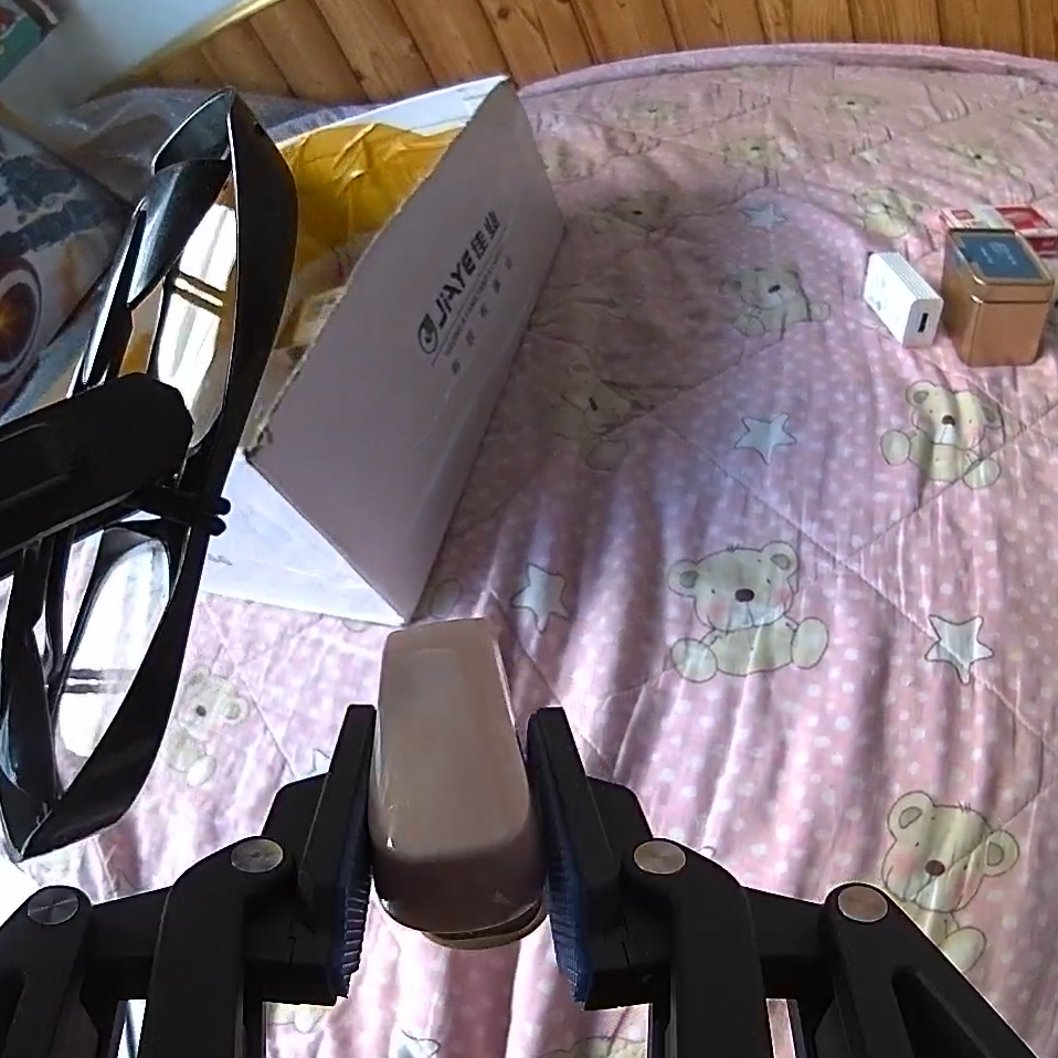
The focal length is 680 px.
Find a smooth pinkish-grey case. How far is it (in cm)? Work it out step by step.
Pixel: (447, 769)
Edge pixels: (368, 794), (527, 778)
Size in pixels = √((527 − 368)² + (794 − 778)²) = 160 px
Real size ≈ 2.3 cm
Depth = focal length × real size ÷ size in pixels = 680 × 2.3 ÷ 160 = 9.8 cm
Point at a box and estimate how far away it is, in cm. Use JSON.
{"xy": [447, 371], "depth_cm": 30.7}
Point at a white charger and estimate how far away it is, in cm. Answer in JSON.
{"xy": [906, 299], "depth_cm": 25.2}
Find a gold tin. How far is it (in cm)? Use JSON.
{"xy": [1000, 294], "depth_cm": 21.2}
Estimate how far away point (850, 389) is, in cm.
27.0
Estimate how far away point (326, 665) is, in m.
0.309
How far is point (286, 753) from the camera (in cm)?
29.0
